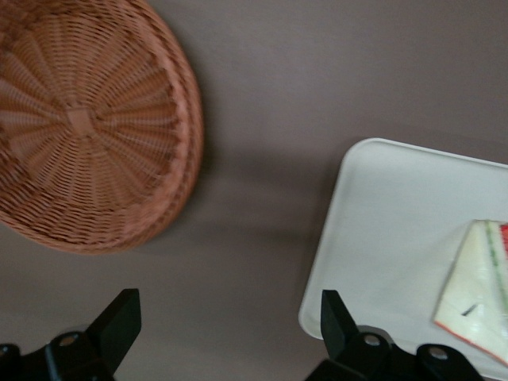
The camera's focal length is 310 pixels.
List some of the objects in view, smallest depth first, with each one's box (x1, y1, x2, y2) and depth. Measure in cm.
round wicker basket: [0, 0, 202, 254]; 34.6 cm
white plastic tray: [299, 139, 508, 381]; 35.6 cm
white plastic food package: [434, 221, 508, 366]; 36.9 cm

